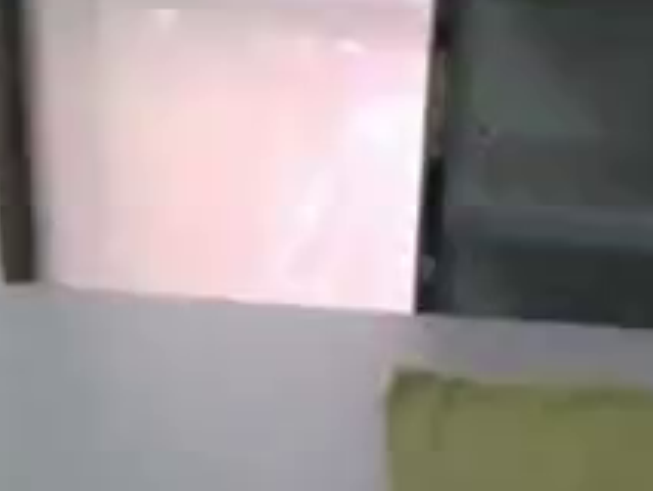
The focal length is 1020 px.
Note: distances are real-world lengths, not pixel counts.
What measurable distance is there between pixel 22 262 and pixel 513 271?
874 mm

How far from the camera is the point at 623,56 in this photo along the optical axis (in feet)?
4.75

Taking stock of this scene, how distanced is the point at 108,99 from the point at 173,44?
14.6 centimetres

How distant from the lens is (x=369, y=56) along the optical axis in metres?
1.70

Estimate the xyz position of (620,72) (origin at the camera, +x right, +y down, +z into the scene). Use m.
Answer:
(0.429, -0.256, 1.454)

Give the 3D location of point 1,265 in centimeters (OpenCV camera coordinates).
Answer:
(-53.9, 4.1, 192.6)

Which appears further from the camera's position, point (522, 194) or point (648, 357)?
point (522, 194)

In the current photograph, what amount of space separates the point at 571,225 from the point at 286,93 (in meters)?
0.72

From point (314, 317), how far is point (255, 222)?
119.5 cm

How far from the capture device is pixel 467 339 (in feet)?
1.99

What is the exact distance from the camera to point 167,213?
185.3cm

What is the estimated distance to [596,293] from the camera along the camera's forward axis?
152.8 centimetres

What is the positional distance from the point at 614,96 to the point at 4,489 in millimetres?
1207

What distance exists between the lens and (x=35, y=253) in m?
1.92

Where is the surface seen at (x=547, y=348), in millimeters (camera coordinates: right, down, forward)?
(131, 61, 593)

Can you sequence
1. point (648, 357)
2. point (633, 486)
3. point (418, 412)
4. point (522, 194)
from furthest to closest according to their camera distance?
point (522, 194) → point (648, 357) → point (418, 412) → point (633, 486)

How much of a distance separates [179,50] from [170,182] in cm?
22.0

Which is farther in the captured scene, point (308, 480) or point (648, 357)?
point (648, 357)

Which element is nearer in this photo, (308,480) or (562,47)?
(308,480)

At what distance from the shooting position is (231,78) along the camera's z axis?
1764mm

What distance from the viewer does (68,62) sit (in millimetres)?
1813

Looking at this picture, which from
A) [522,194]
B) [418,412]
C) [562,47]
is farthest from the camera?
[562,47]

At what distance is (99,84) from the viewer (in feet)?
5.96
